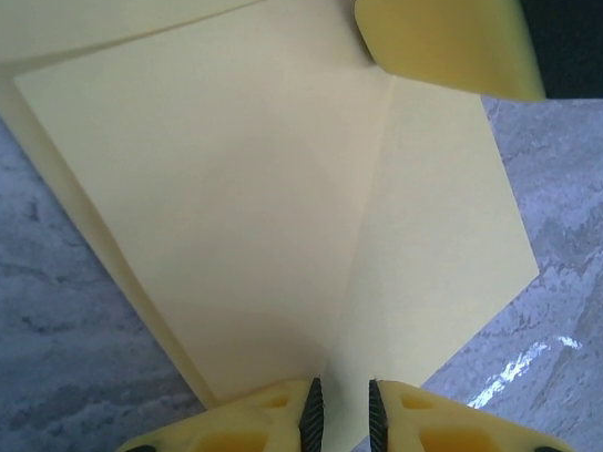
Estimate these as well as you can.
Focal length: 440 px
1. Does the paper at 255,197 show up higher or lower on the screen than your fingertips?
higher
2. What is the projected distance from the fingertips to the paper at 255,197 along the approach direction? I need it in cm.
1 centimetre
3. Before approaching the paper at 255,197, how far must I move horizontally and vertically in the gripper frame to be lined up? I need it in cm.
2 centimetres left and 4 centimetres up
